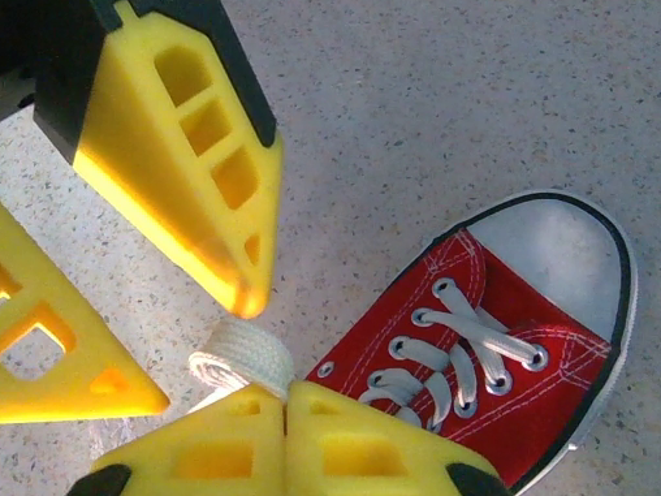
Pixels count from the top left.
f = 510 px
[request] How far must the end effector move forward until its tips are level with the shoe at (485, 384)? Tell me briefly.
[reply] 7.3 cm.
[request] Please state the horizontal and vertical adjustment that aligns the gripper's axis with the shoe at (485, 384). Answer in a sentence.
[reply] Move 7.5 cm to the right and 6.5 cm down.
